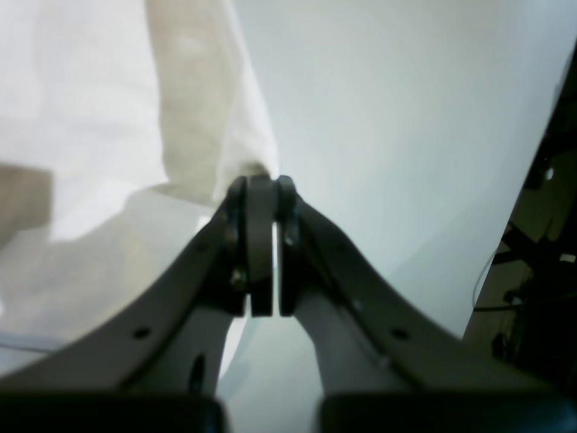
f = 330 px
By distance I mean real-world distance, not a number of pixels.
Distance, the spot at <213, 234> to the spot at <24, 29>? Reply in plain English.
My estimate is 12.5cm.

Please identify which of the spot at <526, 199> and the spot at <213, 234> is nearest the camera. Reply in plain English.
The spot at <213, 234> is in front.

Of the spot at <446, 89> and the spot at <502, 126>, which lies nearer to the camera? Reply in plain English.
The spot at <446, 89> sits closer.

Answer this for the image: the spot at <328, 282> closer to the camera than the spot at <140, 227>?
yes

